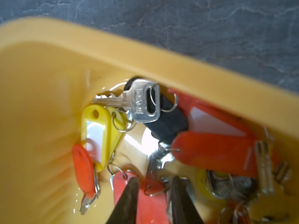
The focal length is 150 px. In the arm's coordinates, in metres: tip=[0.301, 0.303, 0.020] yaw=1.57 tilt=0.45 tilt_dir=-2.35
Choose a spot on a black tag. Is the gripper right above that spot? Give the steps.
Black tag: pixel (166, 120)
Spot straight below the gripper: (158, 174)
Gap right in the picture ≈ 0.007 m
Gap up in the picture ≈ 0.039 m
Picture right, in the arm's axes = (cos(yaw), sin(yaw)) = (cos(1.57), sin(1.57)) = (0.001, 1.000)
Picture up, in the arm's axes = (-sin(yaw), cos(yaw)) = (-1.000, 0.001)
Move = gap right × picture right + gap up × picture up = 0.007 × (0.001, 1.000) + 0.039 × (-1.000, 0.001) = (-0.039, 0.007) m
New position = tip + move = (0.301, 0.303) + (-0.039, 0.007) = (0.262, 0.310) m
Distance to move = √((-0.039)² + 0.007²) = 0.040 m
Lined up (within 0.02 m)? 0.040 ≥ 0.02, so no
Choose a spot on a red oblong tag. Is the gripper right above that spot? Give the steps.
Red oblong tag: pixel (149, 206)
Spot straight below the gripper: (158, 174)
Gap right in the picture ≈ -0.004 m
Gap up in the picture ≈ -0.019 m
Picture right, in the arm's axes = (cos(yaw), sin(yaw)) = (cos(1.57), sin(1.57)) = (0.001, 1.000)
Picture up, in the arm's axes = (-sin(yaw), cos(yaw)) = (-1.000, 0.001)
Move = gap right × picture right + gap up × picture up = -0.004 × (0.001, 1.000) + (-0.019) × (-1.000, 0.001) = (0.019, -0.004) m
New position = tip + move = (0.301, 0.303) + (0.019, -0.004) = (0.320, 0.299) m
Distance to move = √(0.019² + (-0.004)²) = 0.019 m
Lined up (within 0.02 m)? 0.019 < 0.02, so yes
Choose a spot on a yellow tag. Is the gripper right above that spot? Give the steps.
Yellow tag: pixel (96, 134)
Spot straight below the gripper: (158, 174)
Gap right in the picture ≈ -0.045 m
Gap up in the picture ≈ 0.023 m
Picture right, in the arm's axes = (cos(yaw), sin(yaw)) = (cos(1.57), sin(1.57)) = (0.001, 1.000)
Picture up, in the arm's axes = (-sin(yaw), cos(yaw)) = (-1.000, 0.001)
Move = gap right × picture right + gap up × picture up = -0.045 × (0.001, 1.000) + 0.023 × (-1.000, 0.001) = (-0.023, -0.045) m
New position = tip + move = (0.301, 0.303) + (-0.023, -0.045) = (0.278, 0.258) m
Distance to move = √((-0.023)² + (-0.045)²) = 0.051 m
Lined up (within 0.02 m)? 0.051 ≥ 0.02, so no
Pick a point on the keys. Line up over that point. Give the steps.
Keys: pixel (145, 106)
Spot straight below the gripper: (158, 174)
Gap right in the picture ≈ -0.006 m
Gap up in the picture ≈ 0.046 m
Picture right, in the arm's axes = (cos(yaw), sin(yaw)) = (cos(1.57), sin(1.57)) = (0.001, 1.000)
Picture up, in the arm's axes = (-sin(yaw), cos(yaw)) = (-1.000, 0.001)
Move = gap right × picture right + gap up × picture up = -0.006 × (0.001, 1.000) + 0.046 × (-1.000, 0.001) = (-0.046, -0.006) m
New position = tip + move = (0.301, 0.303) + (-0.046, -0.006) = (0.255, 0.297) m
Distance to move = √((-0.046)² + (-0.006)²) = 0.046 m
Already lined up (within 0.02 m)? 0.046 ≥ 0.02, so no
